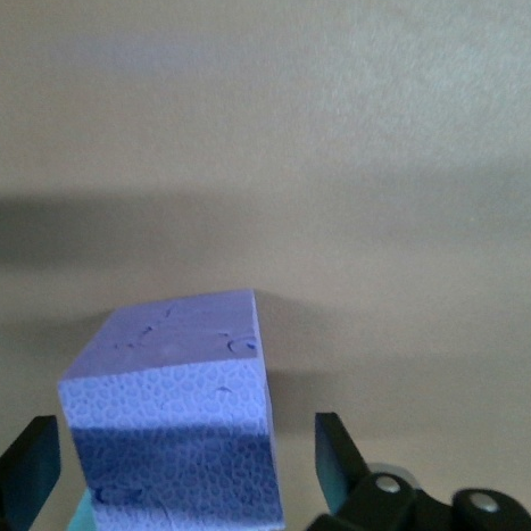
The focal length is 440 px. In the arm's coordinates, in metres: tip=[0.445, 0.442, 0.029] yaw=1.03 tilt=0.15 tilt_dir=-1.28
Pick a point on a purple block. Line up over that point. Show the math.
Purple block: at (175, 440)
Going straight down, the gripper lands at: (188, 420)
Offset right in the image ≈ 0.002 m
Offset up in the image ≈ 0.015 m, ignoring height (the point only appears below the landing spot because of the viewpoint)
Image right, in the arm's axes = (cos(yaw), sin(yaw)) = (cos(1.03), sin(1.03)) = (0.515, 0.857)
Image up, in the arm's axes = (-sin(yaw), cos(yaw)) = (-0.857, 0.515)
Move = offset right · image right + offset up · image up = 0.002 · (0.515, 0.857) + 0.015 · (-0.857, 0.515) = (-0.012, 0.009) m
Goal = tip + move = (0.445, 0.442) + (-0.012, 0.009) = (0.433, 0.451) m
Distance to move = √((-0.012)² + 0.009²) = 0.015 m
Already lined up (within 0.02 m)? 0.015 < 0.02, so yes
